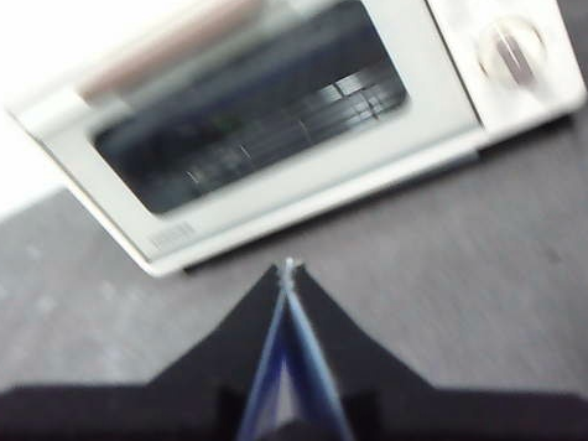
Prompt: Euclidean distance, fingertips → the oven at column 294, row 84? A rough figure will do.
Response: 0.26 m

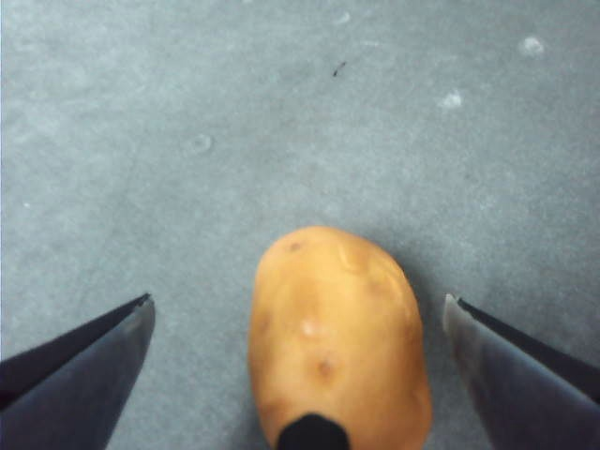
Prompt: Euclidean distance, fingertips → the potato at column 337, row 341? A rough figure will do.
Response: 0.02 m

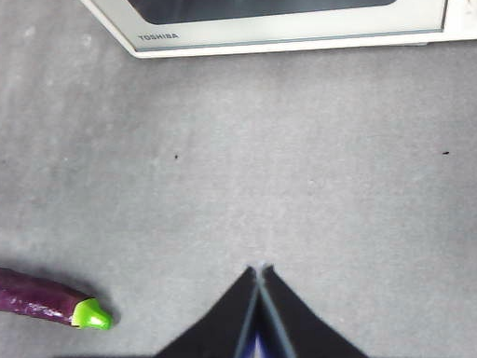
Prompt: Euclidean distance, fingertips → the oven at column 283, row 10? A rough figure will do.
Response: 0.29 m

